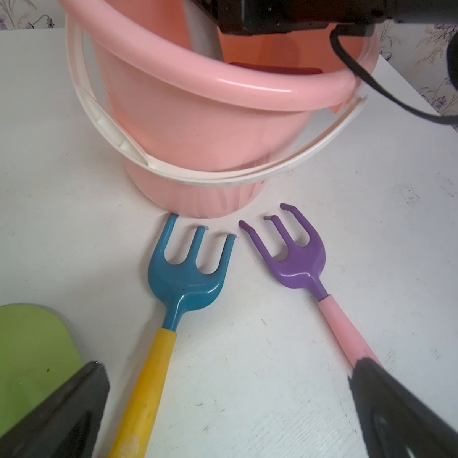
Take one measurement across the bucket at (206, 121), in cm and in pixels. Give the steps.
Actual span ≈ 17.7 cm
Opposite edges: (84, 109), (359, 109)
Apparent span = 359 − 84 = 275 px
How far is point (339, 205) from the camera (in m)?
0.352
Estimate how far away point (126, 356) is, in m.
0.216
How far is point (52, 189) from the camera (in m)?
0.262
